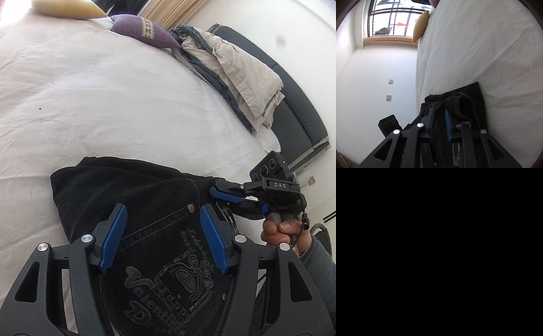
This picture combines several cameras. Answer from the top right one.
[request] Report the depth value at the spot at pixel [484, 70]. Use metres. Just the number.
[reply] 0.093
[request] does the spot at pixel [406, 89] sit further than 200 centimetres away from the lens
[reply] No.
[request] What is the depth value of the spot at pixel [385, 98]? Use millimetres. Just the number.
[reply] 1016
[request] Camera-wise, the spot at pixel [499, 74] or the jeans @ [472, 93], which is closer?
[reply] spot at pixel [499, 74]
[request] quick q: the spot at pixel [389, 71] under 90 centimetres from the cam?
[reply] No.
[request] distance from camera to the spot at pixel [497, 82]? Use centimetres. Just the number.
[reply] 7.4
